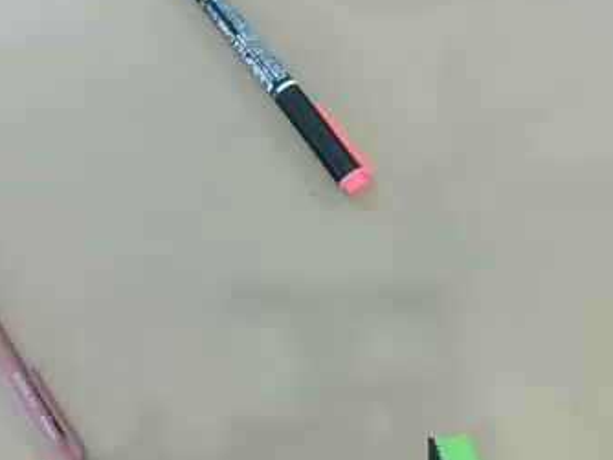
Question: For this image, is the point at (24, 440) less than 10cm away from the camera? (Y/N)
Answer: N.

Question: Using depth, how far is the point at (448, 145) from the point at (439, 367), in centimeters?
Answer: 8.5cm.

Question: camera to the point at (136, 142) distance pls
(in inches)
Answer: 10.4in.

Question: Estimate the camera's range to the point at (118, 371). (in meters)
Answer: 0.247m.

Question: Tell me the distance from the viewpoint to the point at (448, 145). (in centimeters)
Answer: 25.6cm.

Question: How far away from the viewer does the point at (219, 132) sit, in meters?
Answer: 0.262m.

